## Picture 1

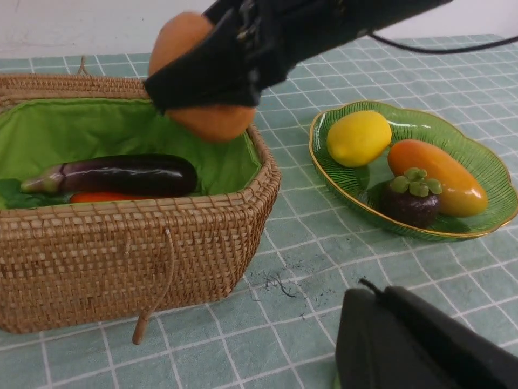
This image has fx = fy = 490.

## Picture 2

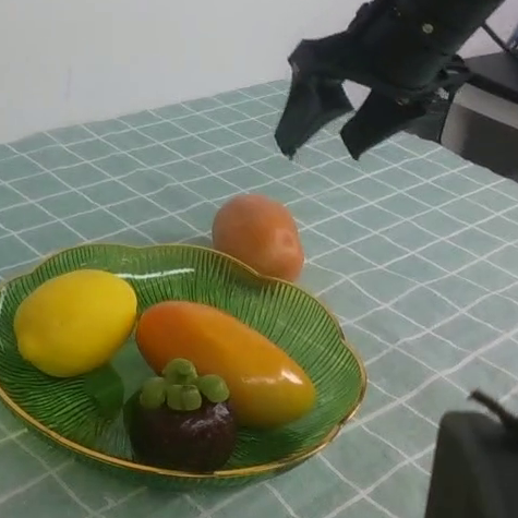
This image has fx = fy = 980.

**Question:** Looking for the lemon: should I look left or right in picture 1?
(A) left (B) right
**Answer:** B

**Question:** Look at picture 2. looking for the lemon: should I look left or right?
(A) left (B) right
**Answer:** A

